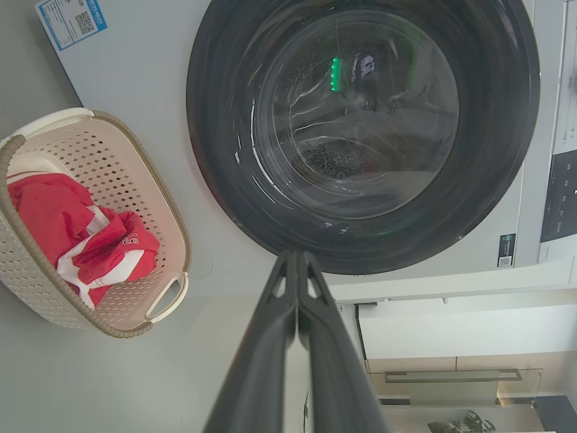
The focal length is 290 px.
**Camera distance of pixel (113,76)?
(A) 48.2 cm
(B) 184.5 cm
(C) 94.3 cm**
A

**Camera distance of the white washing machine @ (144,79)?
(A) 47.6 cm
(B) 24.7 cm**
A

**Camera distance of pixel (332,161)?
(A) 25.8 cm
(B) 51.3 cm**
B

